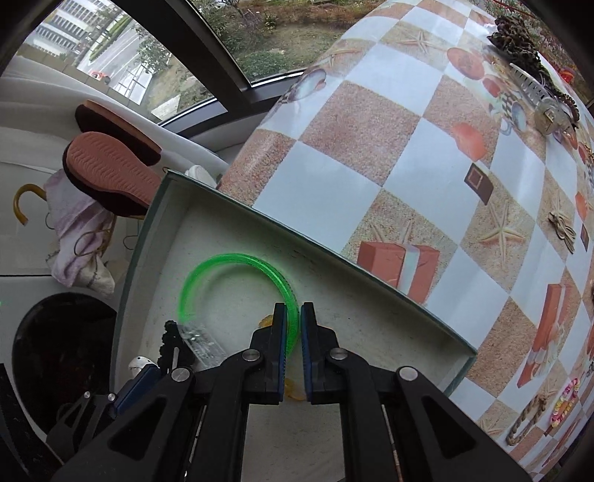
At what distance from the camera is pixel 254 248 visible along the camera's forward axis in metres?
0.143

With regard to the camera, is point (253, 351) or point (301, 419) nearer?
point (253, 351)

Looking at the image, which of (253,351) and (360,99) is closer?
(253,351)

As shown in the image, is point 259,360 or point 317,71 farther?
point 317,71

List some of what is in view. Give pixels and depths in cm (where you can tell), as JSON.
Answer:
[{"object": "leopard-print scrunchie", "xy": [516, 37]}, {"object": "checked seashell tablecloth", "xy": [390, 156], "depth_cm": 12.6}]

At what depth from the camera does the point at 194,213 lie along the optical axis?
15.5 centimetres

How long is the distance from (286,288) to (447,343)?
10.7 cm

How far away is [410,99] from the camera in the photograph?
0.399 feet

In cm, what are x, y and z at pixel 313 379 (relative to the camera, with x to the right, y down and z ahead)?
(0.8, 4.3, 7.0)

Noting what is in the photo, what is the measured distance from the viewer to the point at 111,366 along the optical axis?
0.148m

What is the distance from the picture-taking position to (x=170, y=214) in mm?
142

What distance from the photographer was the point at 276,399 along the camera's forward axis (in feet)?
0.215

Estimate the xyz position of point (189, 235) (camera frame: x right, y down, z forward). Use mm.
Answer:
(-75, -13, 157)

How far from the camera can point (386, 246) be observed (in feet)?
0.417

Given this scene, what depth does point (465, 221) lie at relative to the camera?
0.115m

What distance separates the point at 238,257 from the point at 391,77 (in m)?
0.176

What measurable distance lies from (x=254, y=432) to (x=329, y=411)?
0.067 metres

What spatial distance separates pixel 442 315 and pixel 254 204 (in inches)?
5.64
